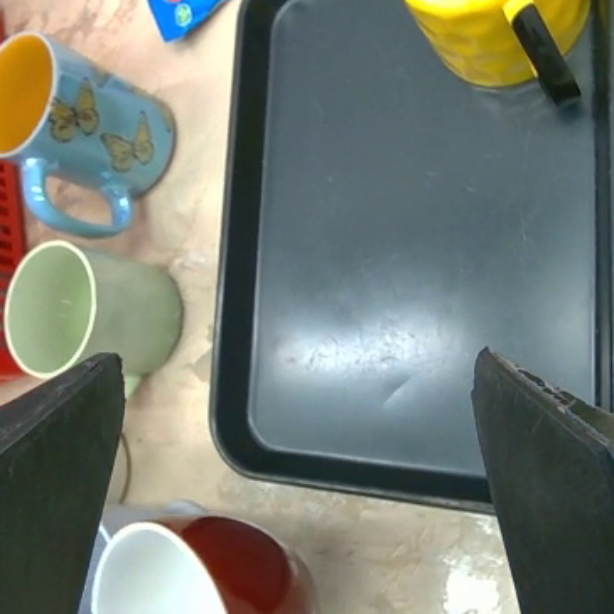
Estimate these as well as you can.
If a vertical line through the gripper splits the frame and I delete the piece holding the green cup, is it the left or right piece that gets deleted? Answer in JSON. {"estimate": "left"}
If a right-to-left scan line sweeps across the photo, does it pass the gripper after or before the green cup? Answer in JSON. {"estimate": "before"}
